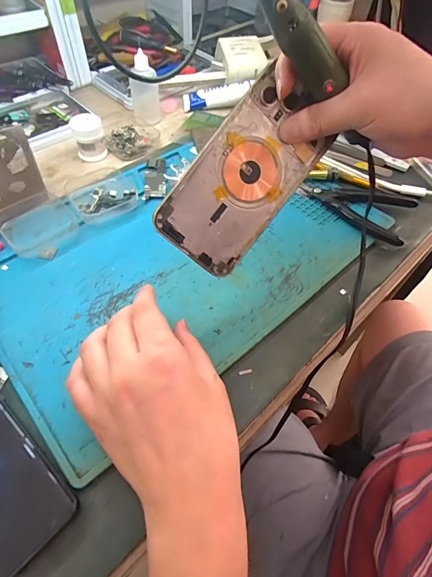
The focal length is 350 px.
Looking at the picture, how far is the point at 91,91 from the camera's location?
0.507m

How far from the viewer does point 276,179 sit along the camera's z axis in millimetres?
280

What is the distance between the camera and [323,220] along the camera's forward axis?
1.240 ft

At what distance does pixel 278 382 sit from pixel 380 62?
22.9cm

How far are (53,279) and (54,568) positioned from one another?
0.208 m

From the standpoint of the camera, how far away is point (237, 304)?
1.017 ft

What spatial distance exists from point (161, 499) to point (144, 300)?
0.395ft

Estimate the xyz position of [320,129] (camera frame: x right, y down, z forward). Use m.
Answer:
(0.074, -0.113, 0.251)

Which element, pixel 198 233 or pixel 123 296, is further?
pixel 123 296

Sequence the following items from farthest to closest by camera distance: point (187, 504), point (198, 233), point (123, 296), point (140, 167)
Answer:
point (140, 167) > point (123, 296) > point (198, 233) > point (187, 504)

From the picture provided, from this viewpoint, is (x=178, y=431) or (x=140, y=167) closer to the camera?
(x=178, y=431)

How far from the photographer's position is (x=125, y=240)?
342mm

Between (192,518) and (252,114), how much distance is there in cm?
26.4

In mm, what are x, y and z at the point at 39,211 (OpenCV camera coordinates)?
(-176, -77, 352)

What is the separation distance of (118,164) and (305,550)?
0.488m

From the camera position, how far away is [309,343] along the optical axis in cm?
29.1

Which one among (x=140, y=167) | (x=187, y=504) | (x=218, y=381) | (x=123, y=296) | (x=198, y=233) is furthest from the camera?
(x=140, y=167)

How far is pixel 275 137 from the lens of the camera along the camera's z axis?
273 millimetres

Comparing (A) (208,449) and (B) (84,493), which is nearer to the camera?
(A) (208,449)

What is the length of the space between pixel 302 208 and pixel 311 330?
5.93 inches

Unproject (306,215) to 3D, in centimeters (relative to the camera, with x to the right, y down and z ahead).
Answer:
(9.8, -8.0, 38.3)

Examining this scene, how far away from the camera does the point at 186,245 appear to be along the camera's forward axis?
275 mm

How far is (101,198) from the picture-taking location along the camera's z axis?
367mm
